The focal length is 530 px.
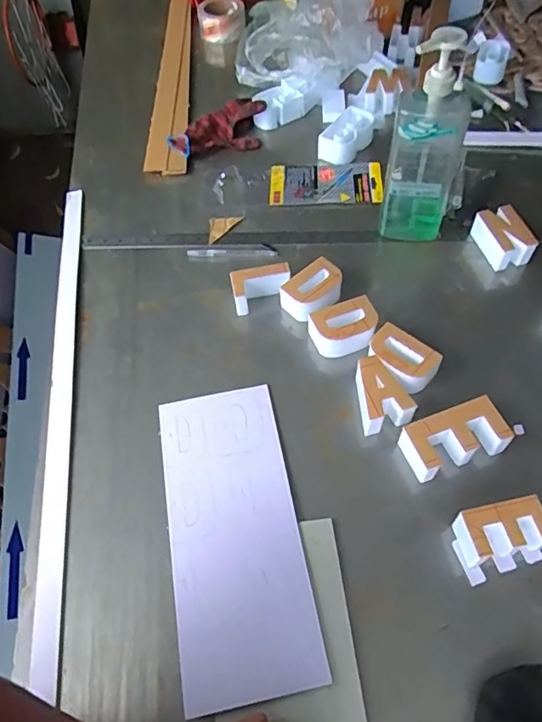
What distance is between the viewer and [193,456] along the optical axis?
2.042 ft

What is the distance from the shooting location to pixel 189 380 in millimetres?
685

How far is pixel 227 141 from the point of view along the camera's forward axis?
38.46 inches

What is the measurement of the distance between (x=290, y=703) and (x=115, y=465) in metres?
0.312

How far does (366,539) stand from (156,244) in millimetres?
535

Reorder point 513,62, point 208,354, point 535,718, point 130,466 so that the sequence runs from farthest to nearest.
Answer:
1. point 513,62
2. point 208,354
3. point 130,466
4. point 535,718

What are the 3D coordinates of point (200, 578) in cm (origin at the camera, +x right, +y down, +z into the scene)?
(-7.5, 22.9, 55.9)

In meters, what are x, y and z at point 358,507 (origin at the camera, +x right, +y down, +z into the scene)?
(0.098, 0.164, 0.593)

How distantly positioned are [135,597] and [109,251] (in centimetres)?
51.3

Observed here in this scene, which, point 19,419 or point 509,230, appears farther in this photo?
point 19,419

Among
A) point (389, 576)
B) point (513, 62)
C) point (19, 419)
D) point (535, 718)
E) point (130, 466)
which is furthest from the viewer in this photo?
point (19, 419)

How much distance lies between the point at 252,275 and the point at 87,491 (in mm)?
349

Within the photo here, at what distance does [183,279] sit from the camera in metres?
0.793

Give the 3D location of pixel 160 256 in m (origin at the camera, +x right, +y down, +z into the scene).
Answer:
(-0.171, -0.163, 0.824)

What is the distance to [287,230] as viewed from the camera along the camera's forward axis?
846mm

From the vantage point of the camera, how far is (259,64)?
1048 mm

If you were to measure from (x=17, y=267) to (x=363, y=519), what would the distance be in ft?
4.943

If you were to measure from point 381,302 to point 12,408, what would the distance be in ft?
3.701

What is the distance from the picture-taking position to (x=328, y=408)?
672 millimetres

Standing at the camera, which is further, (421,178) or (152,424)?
(421,178)

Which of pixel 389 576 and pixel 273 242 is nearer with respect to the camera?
pixel 389 576

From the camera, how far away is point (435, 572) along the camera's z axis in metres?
0.557

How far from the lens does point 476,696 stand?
48.7 cm
